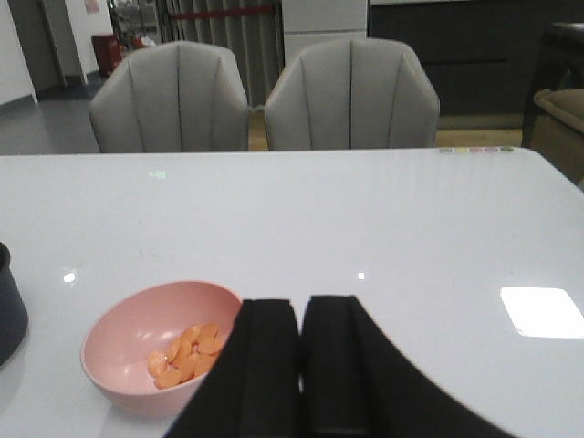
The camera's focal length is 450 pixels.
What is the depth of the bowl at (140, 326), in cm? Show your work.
True size ≈ 12.9 cm
Opposite edges: (116, 405), (189, 281)
Size in the image = sqrt((189 - 116)^2 + (405 - 281)^2) = 144 px
Distance from the camera = focal length * true size / size in the image = 450 * 12.9 / 144 = 40.3 cm
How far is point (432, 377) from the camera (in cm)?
39.1
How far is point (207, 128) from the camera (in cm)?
139.8
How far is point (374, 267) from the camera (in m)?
0.54
